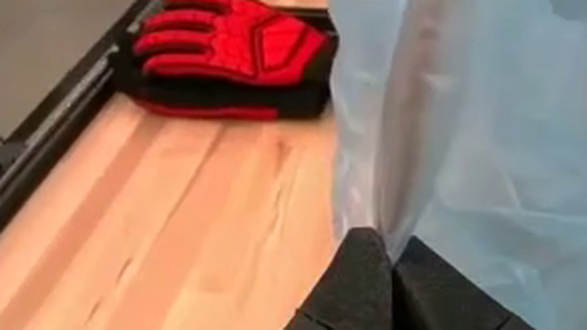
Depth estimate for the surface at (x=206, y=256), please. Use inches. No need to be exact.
21 inches

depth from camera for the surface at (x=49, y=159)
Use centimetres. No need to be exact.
64 centimetres

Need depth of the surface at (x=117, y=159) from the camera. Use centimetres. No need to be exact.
64 centimetres

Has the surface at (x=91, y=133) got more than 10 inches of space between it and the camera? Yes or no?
yes

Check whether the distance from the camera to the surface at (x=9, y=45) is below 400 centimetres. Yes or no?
yes

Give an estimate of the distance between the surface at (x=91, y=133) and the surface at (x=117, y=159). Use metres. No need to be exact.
0.06 metres

